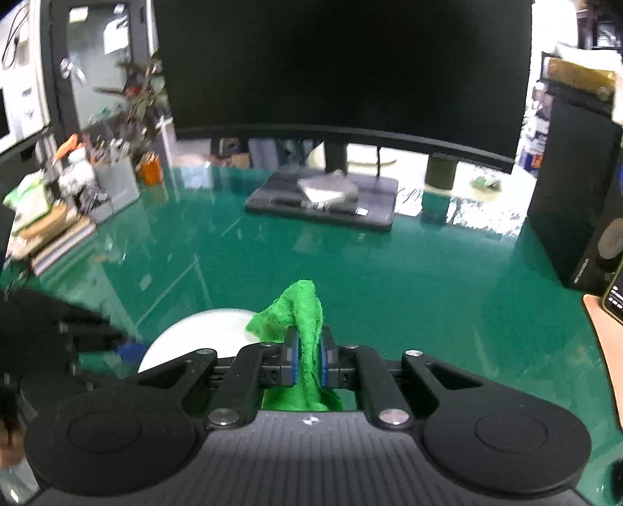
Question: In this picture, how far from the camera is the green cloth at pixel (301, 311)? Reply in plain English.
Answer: About 14.2 cm from the camera.

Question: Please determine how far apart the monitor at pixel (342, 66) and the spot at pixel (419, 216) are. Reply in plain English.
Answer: Roughly 24.4 cm in a straight line.

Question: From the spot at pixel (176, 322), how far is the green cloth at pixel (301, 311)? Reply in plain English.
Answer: Approximately 18.9 cm.

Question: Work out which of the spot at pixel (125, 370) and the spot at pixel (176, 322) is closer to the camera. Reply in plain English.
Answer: The spot at pixel (125, 370).

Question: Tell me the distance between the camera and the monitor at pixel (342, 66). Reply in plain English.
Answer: Maybe 29.8 cm.

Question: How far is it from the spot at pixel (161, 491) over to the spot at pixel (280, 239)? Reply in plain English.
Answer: Straight line: 35.4 cm.

